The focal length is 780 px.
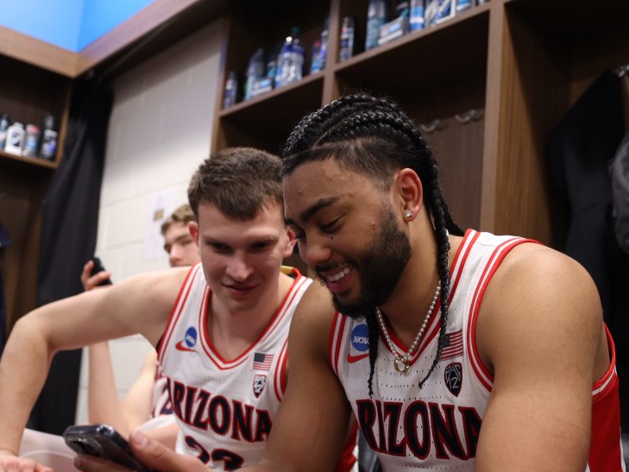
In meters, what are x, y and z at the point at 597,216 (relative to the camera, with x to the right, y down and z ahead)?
(0.74, -0.05, 2.02)

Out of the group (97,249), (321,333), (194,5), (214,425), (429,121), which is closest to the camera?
(321,333)

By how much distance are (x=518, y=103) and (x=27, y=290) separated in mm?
3063

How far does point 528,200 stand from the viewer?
2.15m

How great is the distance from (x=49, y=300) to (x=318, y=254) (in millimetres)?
3001

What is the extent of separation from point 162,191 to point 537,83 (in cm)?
196

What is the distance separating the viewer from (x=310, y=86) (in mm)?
2776

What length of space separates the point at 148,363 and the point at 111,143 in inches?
74.0

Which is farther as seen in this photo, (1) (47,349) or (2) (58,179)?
(2) (58,179)

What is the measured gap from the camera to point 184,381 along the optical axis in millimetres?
1711

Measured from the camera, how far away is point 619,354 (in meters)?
1.95

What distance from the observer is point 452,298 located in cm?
117

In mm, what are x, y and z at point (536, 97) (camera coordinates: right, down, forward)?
(640, -400, 2238)

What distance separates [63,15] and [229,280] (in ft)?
11.4

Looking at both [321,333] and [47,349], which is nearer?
[321,333]

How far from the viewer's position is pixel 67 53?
167 inches

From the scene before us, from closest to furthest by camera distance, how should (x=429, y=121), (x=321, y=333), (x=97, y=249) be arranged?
(x=321, y=333) → (x=429, y=121) → (x=97, y=249)

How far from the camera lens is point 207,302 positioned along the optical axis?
69.5 inches

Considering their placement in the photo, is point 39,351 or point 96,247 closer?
point 39,351

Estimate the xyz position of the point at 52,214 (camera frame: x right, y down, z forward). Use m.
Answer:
(-1.33, -0.11, 4.02)

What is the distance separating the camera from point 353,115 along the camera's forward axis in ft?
4.15

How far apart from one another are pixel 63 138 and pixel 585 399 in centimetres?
384

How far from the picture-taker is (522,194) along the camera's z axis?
7.02 ft
